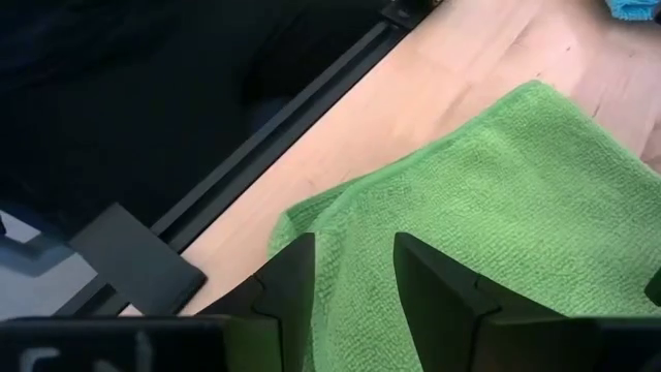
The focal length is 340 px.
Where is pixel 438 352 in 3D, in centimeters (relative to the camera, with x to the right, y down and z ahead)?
(2.5, 3.7, 7.6)

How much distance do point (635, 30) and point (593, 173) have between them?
0.14 m

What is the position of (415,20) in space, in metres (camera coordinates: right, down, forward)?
(0.060, -0.113, 0.225)

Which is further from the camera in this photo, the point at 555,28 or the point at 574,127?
the point at 555,28

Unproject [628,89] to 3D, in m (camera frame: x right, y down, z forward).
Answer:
(0.186, -0.061, 0.205)

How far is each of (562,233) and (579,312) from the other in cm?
3.7

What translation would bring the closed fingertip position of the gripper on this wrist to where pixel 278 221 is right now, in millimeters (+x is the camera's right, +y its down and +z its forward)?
(-33, -3, 47)

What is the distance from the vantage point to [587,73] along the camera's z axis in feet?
0.69

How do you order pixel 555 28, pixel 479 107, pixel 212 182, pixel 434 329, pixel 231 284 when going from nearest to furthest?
1. pixel 434 329
2. pixel 231 284
3. pixel 212 182
4. pixel 479 107
5. pixel 555 28

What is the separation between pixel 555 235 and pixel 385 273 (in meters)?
0.09

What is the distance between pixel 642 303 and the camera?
0.15m

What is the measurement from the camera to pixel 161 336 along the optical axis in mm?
35

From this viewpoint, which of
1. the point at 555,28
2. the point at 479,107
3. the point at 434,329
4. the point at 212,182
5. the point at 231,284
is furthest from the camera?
the point at 555,28

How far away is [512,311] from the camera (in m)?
0.06

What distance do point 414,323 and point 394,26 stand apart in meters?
0.20

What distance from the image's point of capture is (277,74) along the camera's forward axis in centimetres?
20.6

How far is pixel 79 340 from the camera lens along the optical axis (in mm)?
35

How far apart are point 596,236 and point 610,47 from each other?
14.5cm

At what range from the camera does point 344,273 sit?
5.78 inches

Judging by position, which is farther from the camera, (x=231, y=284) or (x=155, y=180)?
(x=155, y=180)

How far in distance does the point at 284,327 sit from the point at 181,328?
2.9cm

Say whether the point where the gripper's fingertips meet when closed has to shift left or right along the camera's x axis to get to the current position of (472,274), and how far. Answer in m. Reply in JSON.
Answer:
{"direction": "right", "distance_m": 0.022}

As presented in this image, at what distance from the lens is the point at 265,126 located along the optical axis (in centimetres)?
18.5

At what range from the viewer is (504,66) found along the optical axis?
21.1 cm

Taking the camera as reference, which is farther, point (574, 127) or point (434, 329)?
point (574, 127)

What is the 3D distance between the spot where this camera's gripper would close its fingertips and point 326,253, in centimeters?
4.0

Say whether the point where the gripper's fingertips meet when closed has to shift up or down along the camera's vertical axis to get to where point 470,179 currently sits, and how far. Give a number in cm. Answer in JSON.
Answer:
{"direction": "up", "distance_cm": 2.3}
